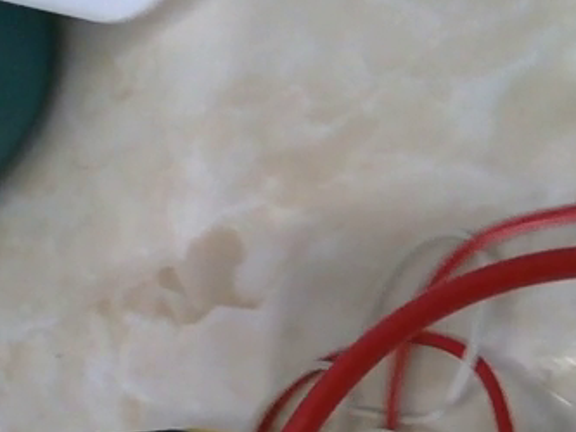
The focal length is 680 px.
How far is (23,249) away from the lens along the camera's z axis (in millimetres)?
282

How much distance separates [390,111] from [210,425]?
0.346ft

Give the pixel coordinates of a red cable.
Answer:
(398, 330)

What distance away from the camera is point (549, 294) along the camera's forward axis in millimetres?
144

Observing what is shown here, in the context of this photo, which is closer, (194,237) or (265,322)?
(265,322)

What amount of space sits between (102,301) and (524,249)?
0.499ft

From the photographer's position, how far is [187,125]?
0.220 m

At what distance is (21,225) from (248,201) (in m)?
0.132

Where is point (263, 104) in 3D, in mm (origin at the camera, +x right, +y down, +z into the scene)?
(-7, -31, 200)

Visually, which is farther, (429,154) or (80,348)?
(80,348)

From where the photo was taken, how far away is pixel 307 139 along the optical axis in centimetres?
18.9

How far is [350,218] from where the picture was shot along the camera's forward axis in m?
0.177

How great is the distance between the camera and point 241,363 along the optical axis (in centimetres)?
19.6

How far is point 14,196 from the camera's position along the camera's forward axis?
11.38 inches

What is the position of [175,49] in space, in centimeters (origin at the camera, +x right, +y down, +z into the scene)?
(-3.7, -5.4, 22.7)

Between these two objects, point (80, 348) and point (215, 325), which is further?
point (80, 348)

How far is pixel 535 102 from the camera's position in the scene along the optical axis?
0.493 feet
